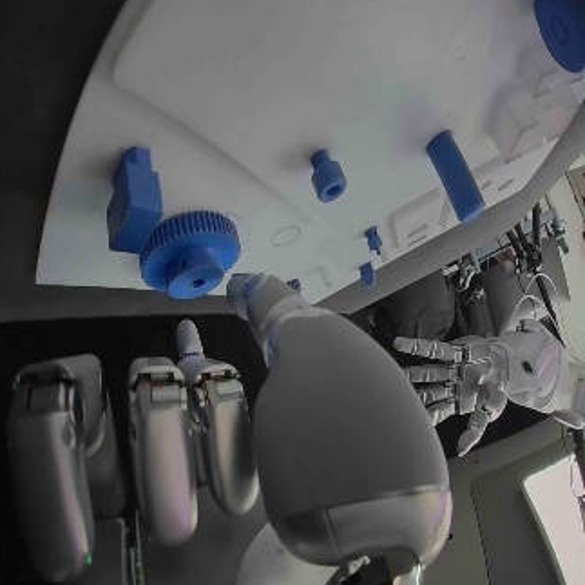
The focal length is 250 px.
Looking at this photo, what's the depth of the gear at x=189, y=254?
around 11.9 centimetres
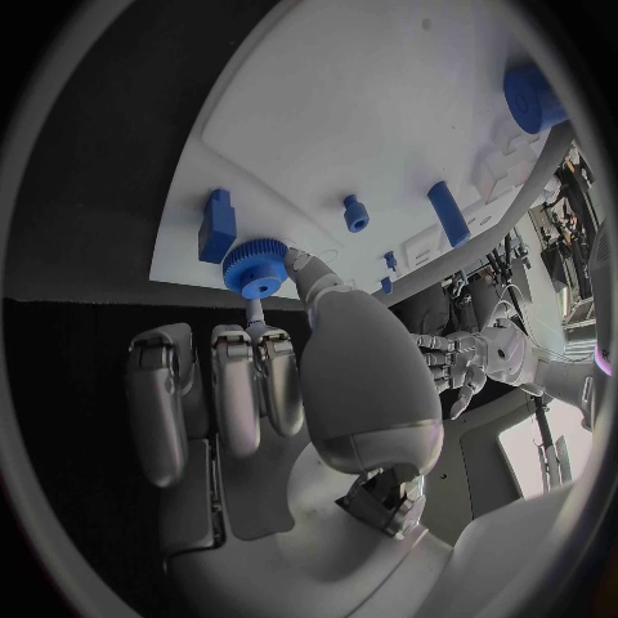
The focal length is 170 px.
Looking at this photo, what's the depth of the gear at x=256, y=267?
around 12.4 centimetres
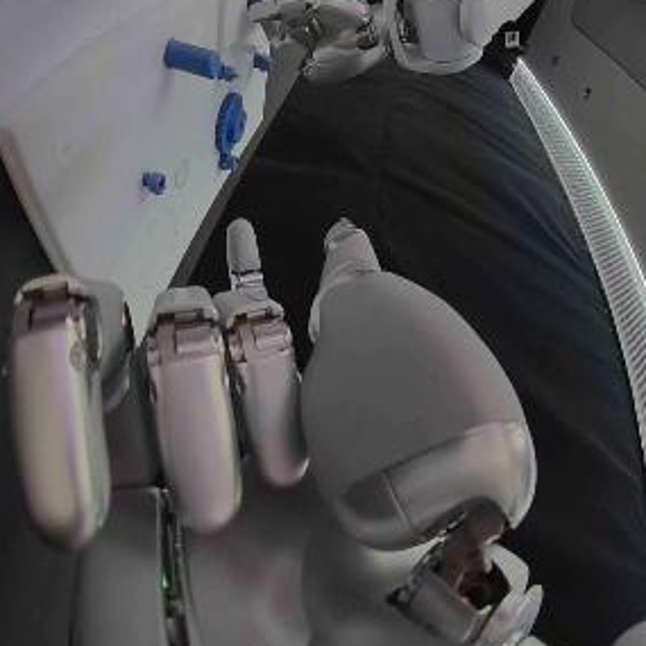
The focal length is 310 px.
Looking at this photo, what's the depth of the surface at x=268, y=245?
around 81.2 centimetres
